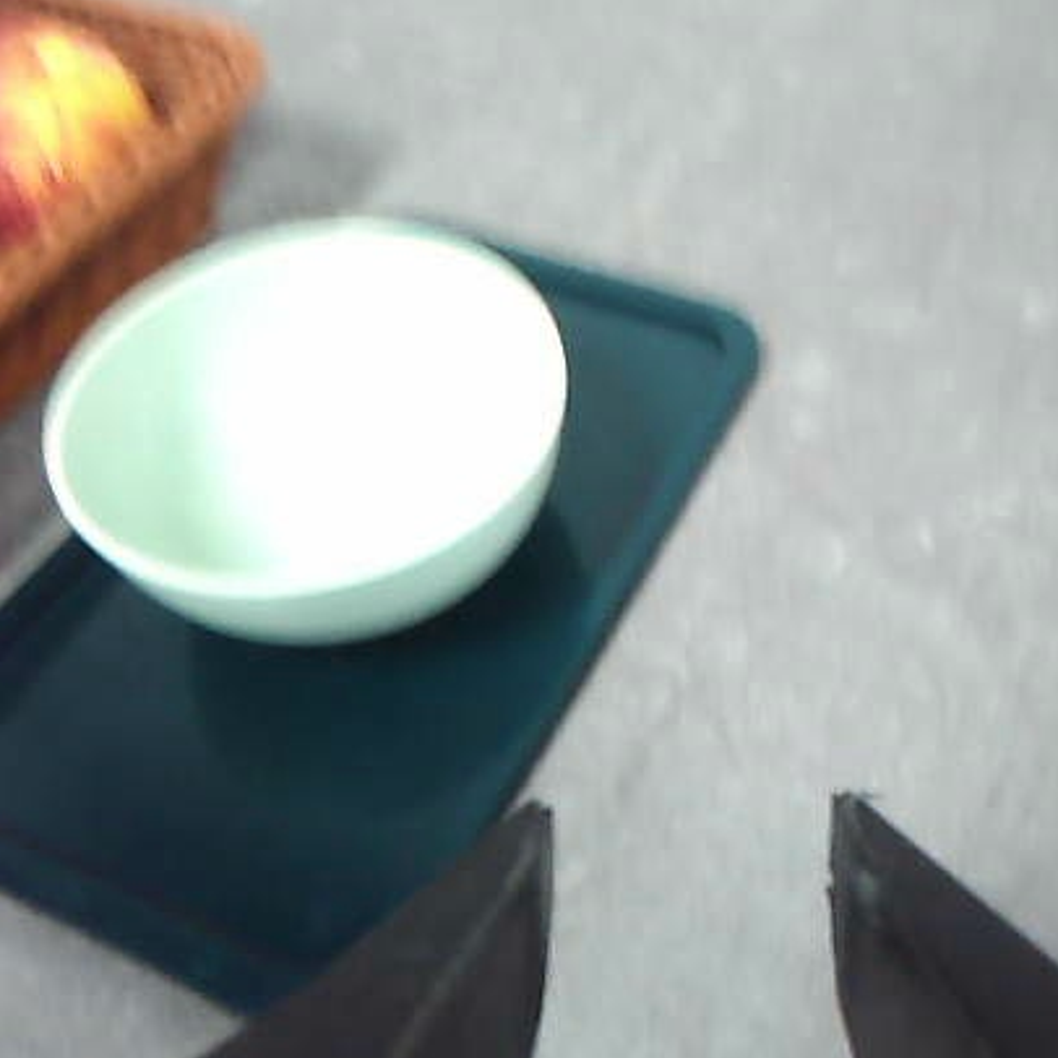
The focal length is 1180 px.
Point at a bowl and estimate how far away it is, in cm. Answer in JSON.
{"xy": [303, 433], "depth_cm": 36.0}
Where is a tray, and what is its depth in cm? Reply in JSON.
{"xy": [222, 803], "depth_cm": 30.4}
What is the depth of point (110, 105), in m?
0.388
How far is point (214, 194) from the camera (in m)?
0.438
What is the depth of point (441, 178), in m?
0.477
